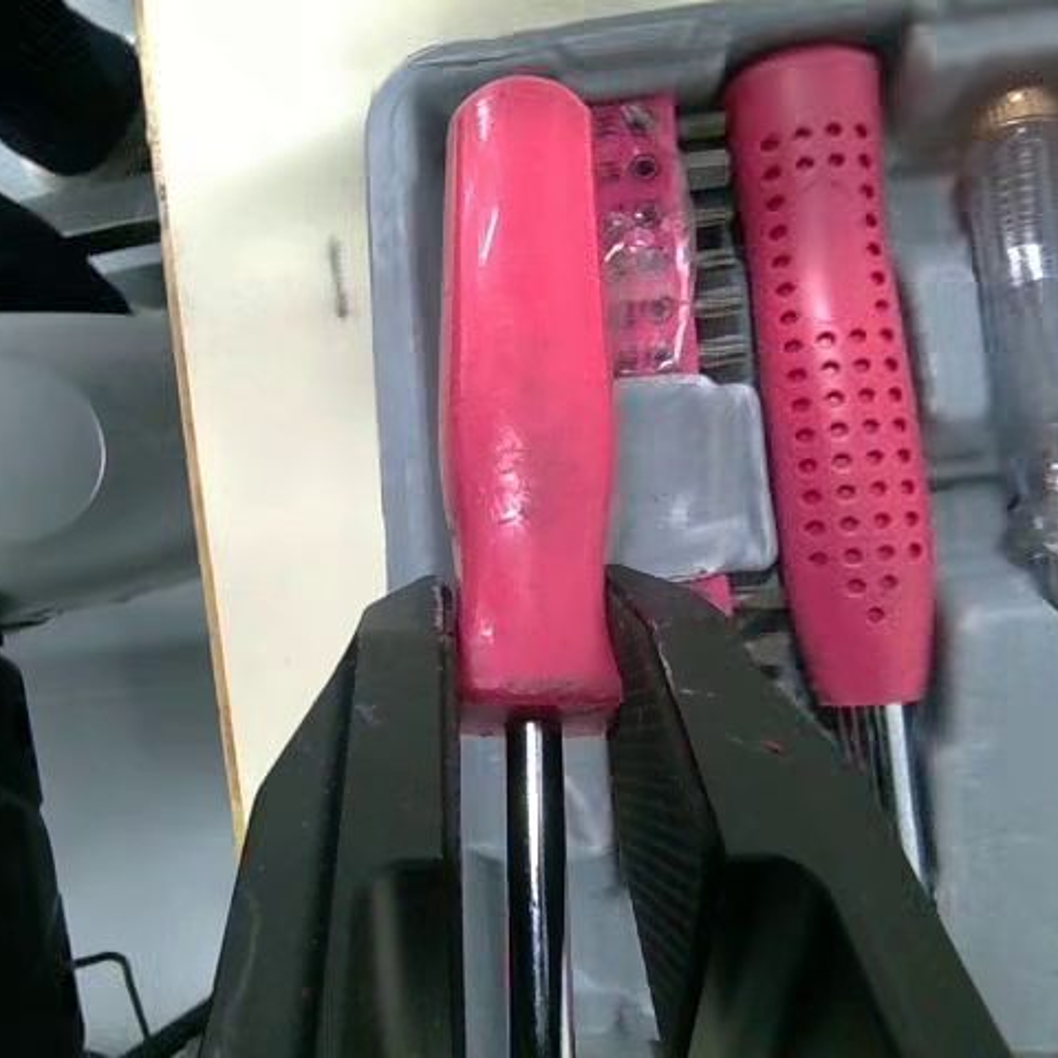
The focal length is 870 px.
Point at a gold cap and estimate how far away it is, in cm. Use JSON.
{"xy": [1023, 104], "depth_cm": 13.1}
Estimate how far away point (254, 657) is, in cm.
15.9
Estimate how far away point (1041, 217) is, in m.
0.13
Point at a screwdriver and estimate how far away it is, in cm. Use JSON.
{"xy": [523, 373], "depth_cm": 9.0}
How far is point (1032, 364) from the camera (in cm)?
13.1
